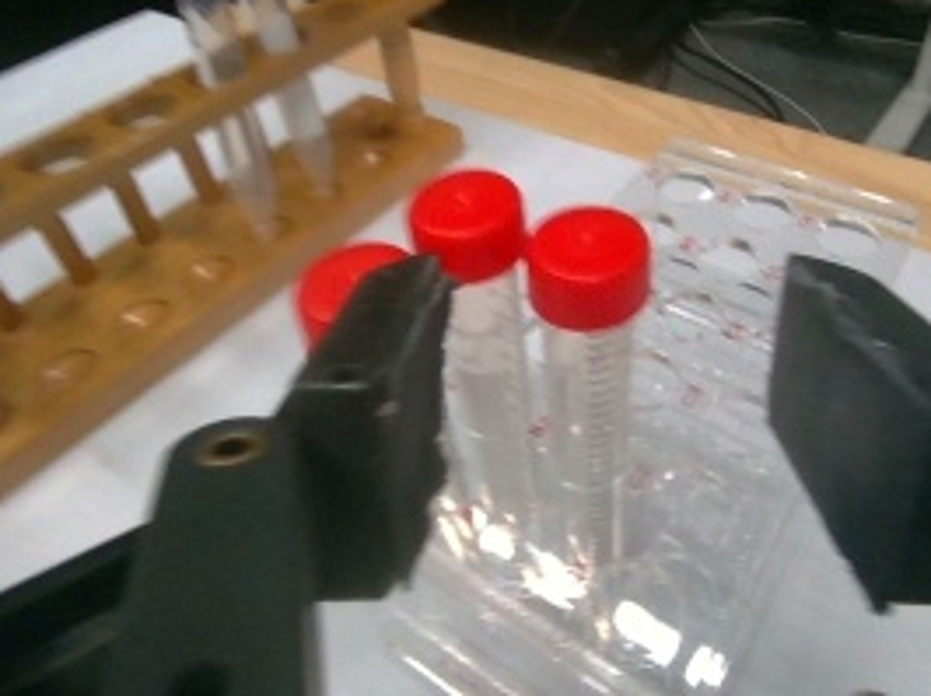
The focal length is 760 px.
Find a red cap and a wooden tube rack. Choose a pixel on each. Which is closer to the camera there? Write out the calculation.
Red cap: at (589, 243), depth ≈ 12.3 cm
Wooden tube rack: at (8, 389), depth ≈ 25.6 cm
Comparison: 12.3 < 25.6
Closer to the camera: red cap
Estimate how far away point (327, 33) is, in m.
0.291
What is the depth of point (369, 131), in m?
0.370
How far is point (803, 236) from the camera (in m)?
0.208
